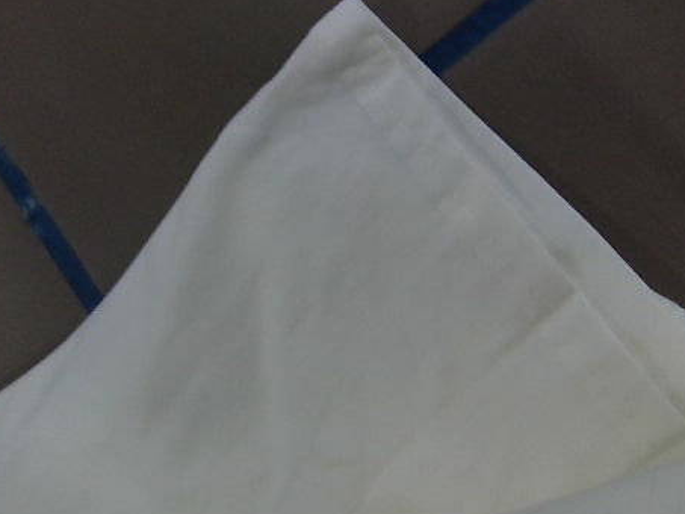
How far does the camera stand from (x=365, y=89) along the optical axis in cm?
24.4

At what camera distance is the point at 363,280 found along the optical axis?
0.247 metres

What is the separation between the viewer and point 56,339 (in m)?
0.293

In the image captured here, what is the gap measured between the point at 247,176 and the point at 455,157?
0.076 meters

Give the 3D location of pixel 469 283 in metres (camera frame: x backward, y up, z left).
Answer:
(-0.235, -0.009, -0.043)

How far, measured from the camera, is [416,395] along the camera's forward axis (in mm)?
243

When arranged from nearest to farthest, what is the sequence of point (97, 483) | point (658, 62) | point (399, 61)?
point (658, 62) → point (399, 61) → point (97, 483)

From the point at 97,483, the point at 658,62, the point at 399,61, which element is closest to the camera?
the point at 658,62

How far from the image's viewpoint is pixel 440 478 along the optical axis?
0.796 feet

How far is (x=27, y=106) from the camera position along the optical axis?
0.295 metres

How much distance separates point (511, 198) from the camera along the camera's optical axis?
0.229 metres

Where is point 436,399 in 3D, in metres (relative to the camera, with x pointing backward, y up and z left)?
(-0.242, -0.049, -0.032)

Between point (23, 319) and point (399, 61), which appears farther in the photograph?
point (23, 319)

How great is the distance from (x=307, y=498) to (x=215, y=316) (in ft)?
0.243

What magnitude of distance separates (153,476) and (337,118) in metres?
0.155

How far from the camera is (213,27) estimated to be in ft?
0.878

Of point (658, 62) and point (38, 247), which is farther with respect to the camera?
point (38, 247)

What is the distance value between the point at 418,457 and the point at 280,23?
0.165 metres

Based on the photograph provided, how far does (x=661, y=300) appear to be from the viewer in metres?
0.220

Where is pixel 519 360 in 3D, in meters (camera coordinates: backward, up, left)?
(-0.232, -0.034, -0.059)

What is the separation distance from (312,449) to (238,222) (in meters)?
0.086

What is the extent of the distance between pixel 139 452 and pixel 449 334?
0.430ft

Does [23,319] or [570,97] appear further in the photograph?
[23,319]
